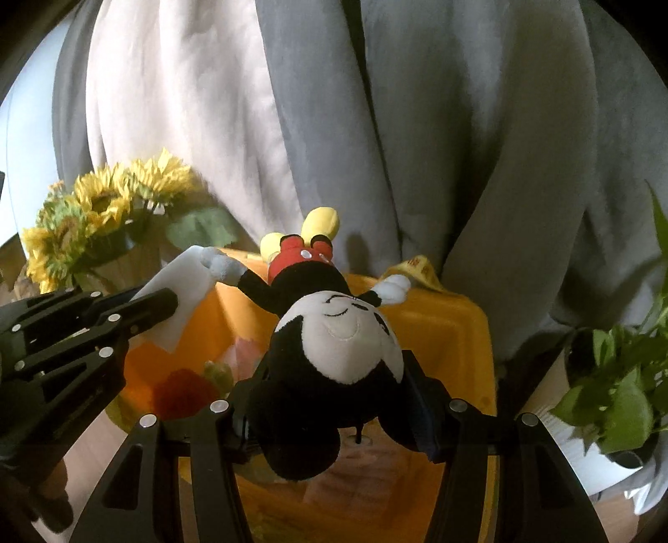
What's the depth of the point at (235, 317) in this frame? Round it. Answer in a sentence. It's roughly 28cm from the lens.
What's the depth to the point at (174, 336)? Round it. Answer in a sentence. Its depth is about 14cm.
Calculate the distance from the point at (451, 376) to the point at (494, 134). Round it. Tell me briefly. About 21cm apart.
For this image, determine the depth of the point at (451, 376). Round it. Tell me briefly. Estimated at 17cm.
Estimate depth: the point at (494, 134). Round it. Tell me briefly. Roughly 17cm.
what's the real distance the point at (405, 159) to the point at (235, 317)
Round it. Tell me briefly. Estimated: 25cm.
